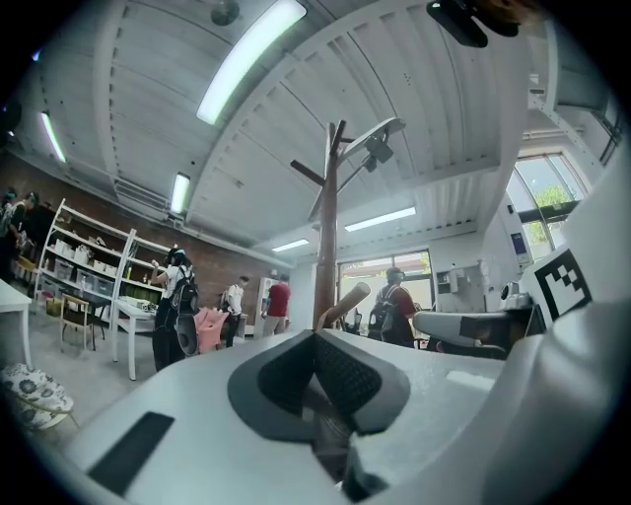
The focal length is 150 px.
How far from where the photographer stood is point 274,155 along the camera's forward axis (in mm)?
1668

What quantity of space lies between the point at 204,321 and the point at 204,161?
8.735ft

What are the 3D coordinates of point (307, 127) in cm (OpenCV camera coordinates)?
(-9.4, -133.3, 131.9)

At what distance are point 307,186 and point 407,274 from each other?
112.88 inches

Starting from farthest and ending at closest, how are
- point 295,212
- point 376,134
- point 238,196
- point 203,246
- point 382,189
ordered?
point 203,246 > point 295,212 > point 238,196 > point 382,189 > point 376,134

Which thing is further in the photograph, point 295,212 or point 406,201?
point 295,212

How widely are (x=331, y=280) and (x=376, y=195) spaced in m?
2.310

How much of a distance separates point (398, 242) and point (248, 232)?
3789 millimetres

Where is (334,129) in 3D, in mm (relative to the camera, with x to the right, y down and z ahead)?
(62, -404, 408)

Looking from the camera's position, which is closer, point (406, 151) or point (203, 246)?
point (406, 151)

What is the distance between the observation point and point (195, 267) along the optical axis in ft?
10.179

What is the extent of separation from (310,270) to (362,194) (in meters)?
3.246

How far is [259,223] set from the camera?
3289mm

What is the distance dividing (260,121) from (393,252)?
355.7cm

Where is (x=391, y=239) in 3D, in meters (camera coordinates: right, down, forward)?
(1.880, -0.320, 3.442)

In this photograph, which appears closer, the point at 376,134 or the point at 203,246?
the point at 376,134

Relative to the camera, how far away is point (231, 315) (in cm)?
266.9

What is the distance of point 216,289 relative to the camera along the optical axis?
11.227 feet

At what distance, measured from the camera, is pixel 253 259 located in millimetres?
4450

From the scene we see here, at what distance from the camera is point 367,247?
3872 millimetres

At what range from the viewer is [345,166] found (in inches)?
70.39

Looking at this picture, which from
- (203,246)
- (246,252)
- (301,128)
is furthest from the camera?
(246,252)

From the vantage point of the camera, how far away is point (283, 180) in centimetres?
209.5
